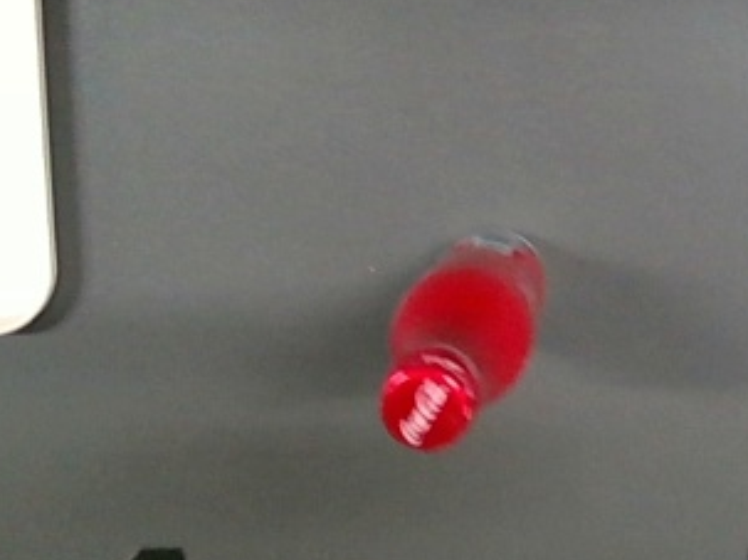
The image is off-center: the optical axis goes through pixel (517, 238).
1. how far is the bottle from the camera along each axis (x right, y down, z forward)? give three numbers in centimetres.
(-1.7, 2.8, 31.3)
